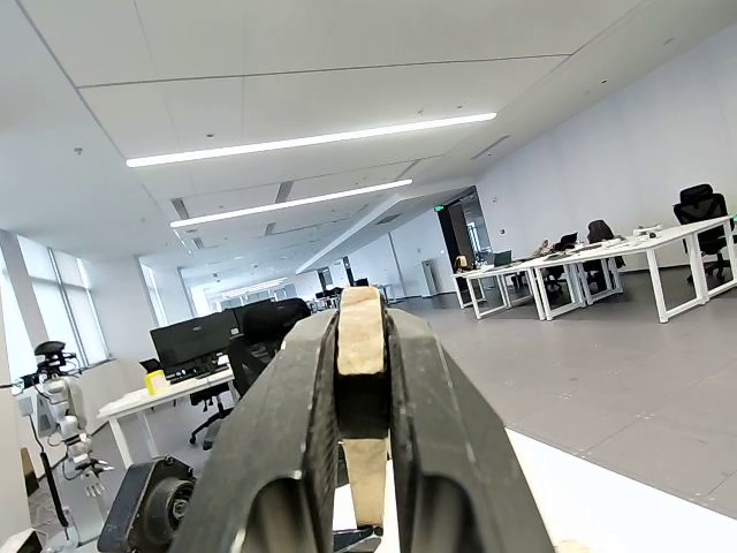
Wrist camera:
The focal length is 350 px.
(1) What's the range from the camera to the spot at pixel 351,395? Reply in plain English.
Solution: In this image, the depth of the spot at pixel 351,395 is roughly 7.9 centimetres.
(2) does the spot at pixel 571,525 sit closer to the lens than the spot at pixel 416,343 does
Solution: No.
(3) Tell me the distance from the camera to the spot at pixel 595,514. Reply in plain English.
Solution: The camera sees the spot at pixel 595,514 at a depth of 45.0 centimetres.
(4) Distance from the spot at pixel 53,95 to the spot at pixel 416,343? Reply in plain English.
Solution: The distance of the spot at pixel 416,343 from the spot at pixel 53,95 is about 301.4 centimetres.
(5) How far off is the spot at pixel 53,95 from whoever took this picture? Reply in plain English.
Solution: In this image, the depth of the spot at pixel 53,95 is roughly 207.4 centimetres.
